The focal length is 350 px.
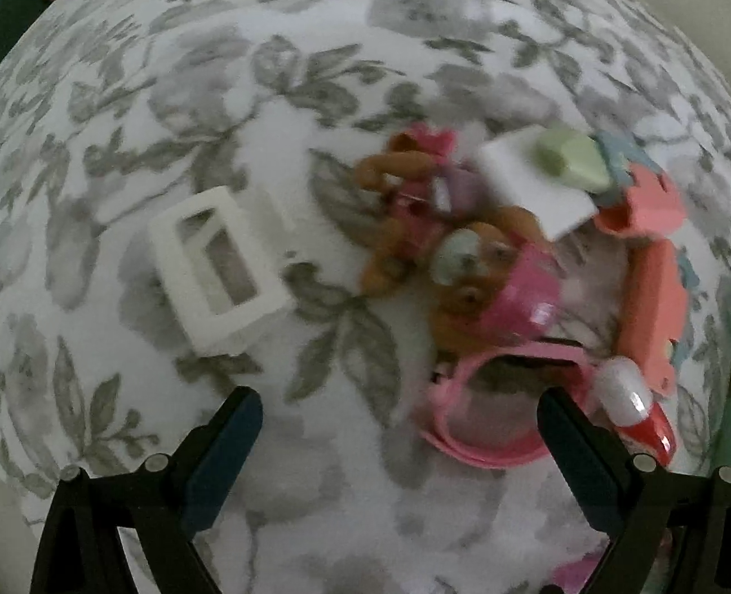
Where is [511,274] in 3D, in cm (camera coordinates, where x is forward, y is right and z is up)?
(7.8, 3.5, 0.5)

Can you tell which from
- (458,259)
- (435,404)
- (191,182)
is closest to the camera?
(458,259)

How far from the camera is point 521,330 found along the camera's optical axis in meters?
0.086

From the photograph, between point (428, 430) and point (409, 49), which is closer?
point (428, 430)

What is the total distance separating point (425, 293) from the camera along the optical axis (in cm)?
12.7

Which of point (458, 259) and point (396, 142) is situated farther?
point (396, 142)

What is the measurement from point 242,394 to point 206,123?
0.123 m

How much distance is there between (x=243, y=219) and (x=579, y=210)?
119mm

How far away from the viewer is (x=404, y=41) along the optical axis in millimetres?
146

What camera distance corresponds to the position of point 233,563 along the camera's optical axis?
0.108 m

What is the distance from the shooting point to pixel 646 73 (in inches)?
5.91

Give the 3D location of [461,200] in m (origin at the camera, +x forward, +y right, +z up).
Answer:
(0.096, 0.028, 0.028)

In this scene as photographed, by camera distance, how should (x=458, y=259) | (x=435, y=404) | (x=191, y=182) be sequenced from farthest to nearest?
(x=191, y=182) > (x=435, y=404) > (x=458, y=259)

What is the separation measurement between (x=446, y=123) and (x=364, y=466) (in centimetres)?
14.6

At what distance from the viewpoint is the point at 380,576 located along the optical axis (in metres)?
0.108

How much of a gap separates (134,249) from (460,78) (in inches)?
6.79

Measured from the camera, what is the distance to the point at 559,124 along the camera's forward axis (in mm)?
140

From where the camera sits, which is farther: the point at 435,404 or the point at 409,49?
the point at 409,49

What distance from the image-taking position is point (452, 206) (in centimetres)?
9.4

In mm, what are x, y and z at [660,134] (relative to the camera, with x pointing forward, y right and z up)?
(136, 178, 101)

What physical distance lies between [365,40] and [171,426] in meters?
0.203

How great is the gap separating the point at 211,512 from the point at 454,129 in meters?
0.167

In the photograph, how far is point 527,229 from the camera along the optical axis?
92mm
